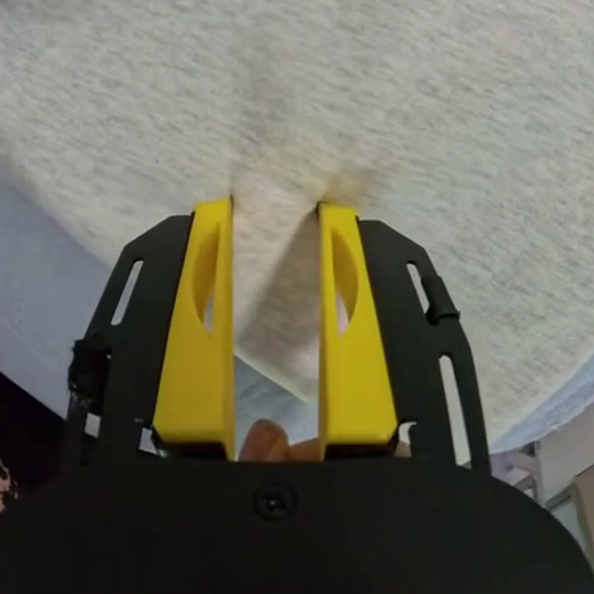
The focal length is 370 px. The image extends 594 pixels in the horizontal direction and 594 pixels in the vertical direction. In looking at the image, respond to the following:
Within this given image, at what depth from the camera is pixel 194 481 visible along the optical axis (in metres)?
0.053

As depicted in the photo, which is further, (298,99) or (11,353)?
(11,353)

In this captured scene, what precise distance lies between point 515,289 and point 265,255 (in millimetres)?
123

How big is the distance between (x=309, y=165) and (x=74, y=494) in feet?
0.474

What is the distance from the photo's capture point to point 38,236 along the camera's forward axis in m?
0.242

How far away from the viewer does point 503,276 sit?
15.6 cm

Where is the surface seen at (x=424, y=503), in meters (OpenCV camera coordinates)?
(0.019, 0.032, 0.051)

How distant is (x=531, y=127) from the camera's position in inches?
4.92

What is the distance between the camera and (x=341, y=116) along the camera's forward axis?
13.7 centimetres

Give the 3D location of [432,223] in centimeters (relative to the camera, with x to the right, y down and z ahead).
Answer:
(6.2, -3.1, 15.7)

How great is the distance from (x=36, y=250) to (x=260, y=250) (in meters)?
0.205

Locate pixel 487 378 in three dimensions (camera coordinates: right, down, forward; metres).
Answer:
(0.097, 0.044, 0.174)

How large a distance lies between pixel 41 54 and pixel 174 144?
0.102m

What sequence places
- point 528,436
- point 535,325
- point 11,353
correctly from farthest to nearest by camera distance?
1. point 11,353
2. point 528,436
3. point 535,325

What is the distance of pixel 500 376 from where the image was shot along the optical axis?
173 mm

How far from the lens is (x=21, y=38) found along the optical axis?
137 mm

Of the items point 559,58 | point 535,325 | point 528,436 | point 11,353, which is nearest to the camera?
point 559,58

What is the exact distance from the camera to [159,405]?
67 millimetres

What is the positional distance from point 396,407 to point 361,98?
11.8 cm

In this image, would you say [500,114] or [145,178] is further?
[145,178]

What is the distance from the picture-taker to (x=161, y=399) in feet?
0.224

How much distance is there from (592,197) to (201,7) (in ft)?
0.636

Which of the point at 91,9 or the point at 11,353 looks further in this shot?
the point at 11,353
